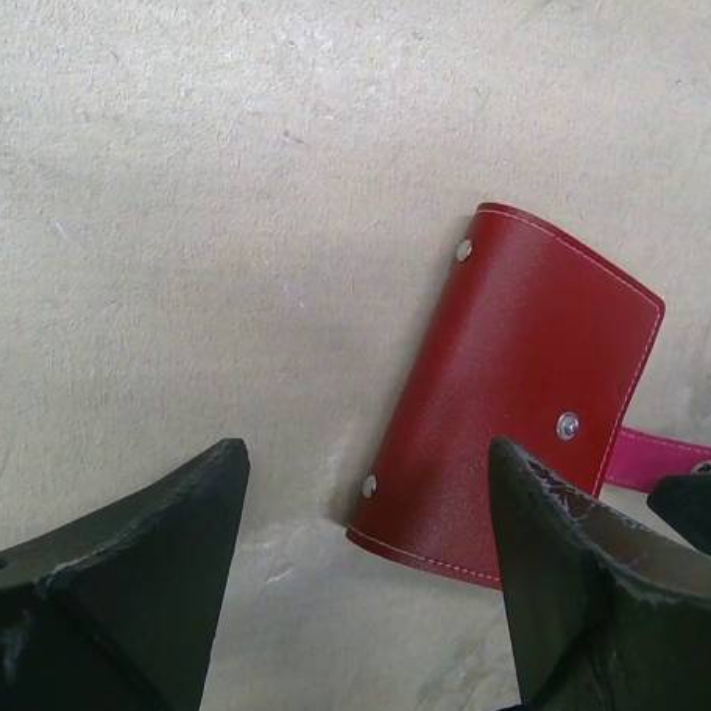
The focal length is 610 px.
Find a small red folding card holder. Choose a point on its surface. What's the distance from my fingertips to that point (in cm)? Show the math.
Where the fingertips would meet: at (365, 452), depth ≈ 14.8 cm
Small red folding card holder: at (541, 332), depth ≈ 17.7 cm
Forward = object depth − fingertip depth = 17.7 − 14.8 = 2.9 cm
Right of the fingertips ≈ 5.0 cm
Down from the fingertips ≈ -3.0 cm
Distance = √(forward² + right² + down²) = √(2.9² + 5.0² + (-3.0)²) = 6.5 cm
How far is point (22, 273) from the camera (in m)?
0.14
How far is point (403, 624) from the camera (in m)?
0.19
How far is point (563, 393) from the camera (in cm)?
18.3
